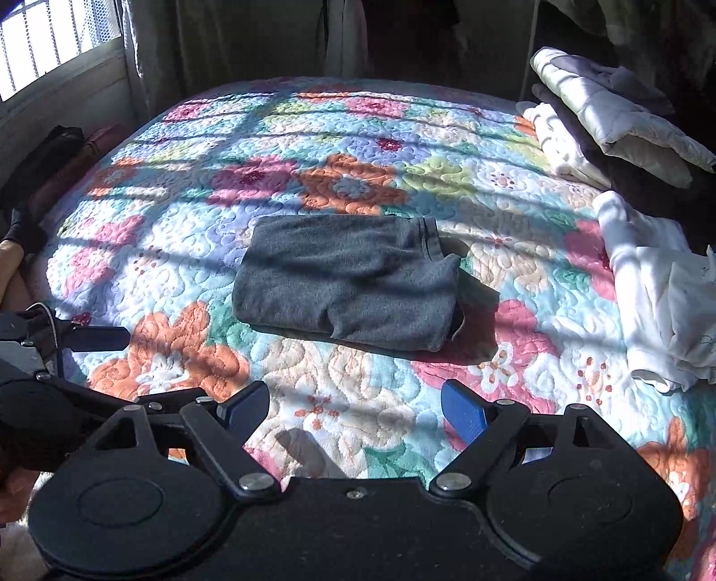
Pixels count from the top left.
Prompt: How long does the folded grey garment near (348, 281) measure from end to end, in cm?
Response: About 23.6 cm

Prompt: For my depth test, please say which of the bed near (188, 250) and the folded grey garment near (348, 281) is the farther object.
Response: The bed

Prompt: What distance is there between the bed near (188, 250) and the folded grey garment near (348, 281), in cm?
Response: About 23.7 cm

